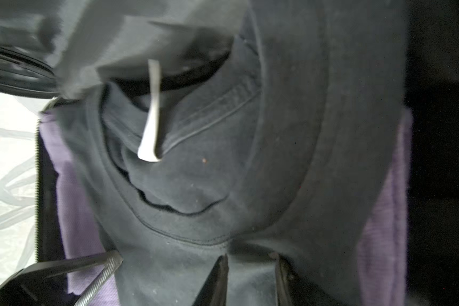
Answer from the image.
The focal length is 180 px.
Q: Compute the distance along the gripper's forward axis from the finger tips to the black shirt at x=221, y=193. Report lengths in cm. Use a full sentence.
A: The remaining forward travel before the fingers are even with the black shirt at x=221, y=193 is 1.6 centimetres.
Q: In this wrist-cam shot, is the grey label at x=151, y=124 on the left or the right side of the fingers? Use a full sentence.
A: To bring the tool in line with the grey label at x=151, y=124, nudge it left.
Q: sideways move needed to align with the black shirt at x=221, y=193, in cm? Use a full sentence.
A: The TCP must translate sideways to align with the black shirt at x=221, y=193, by 1.3 centimetres left.
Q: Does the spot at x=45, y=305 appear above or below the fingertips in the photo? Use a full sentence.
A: The spot at x=45, y=305 appears below the fingertips in the photo.
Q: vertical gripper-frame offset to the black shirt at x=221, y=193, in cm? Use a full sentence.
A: In the tool frame, the up-or-down offset from the tool line to the black shirt at x=221, y=193 is 3.1 centimetres up.
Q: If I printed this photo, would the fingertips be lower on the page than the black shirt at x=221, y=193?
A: Yes.
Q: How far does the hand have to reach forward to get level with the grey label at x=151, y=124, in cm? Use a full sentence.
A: Ignoring sideways offset, the grey label at x=151, y=124 is ahead of the fingertips along the gripper's axis by 4.4 centimetres.
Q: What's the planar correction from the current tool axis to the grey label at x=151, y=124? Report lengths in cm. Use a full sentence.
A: The sideways and vertical offset from the gripper's axis to the grey label at x=151, y=124 is 5.7 centimetres left and 5.7 centimetres up.
